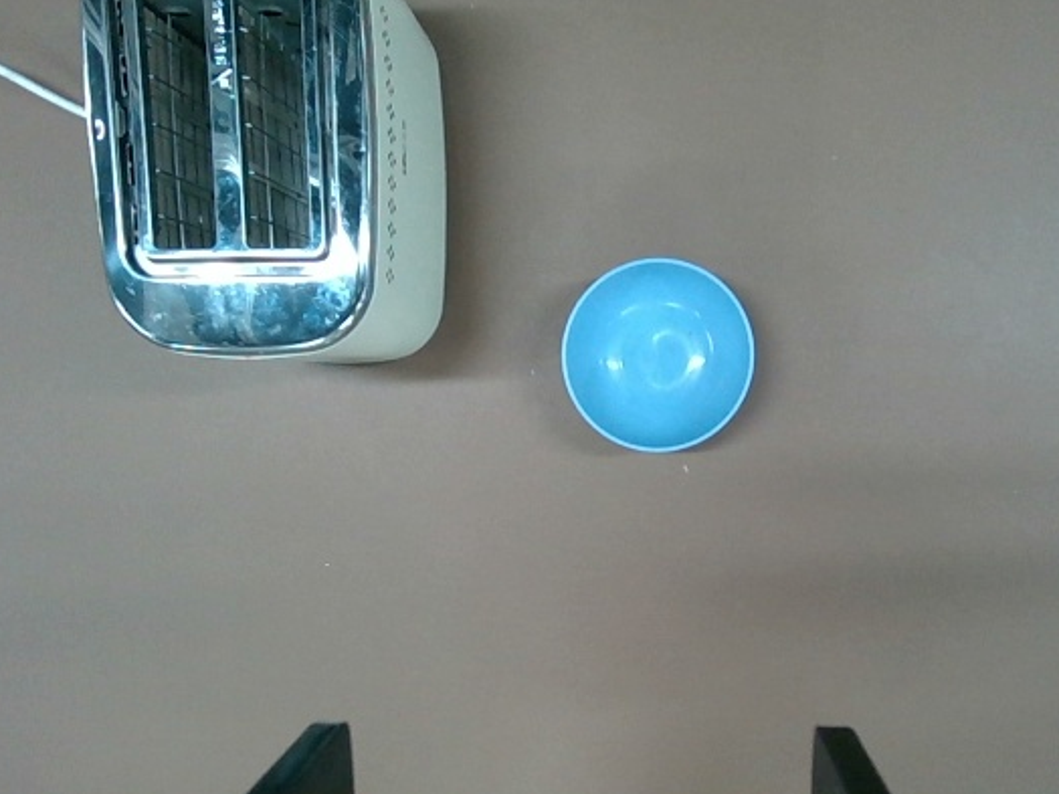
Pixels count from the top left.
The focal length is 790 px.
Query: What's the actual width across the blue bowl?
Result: 13.7 centimeters
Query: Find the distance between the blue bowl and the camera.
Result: 58.9 centimeters
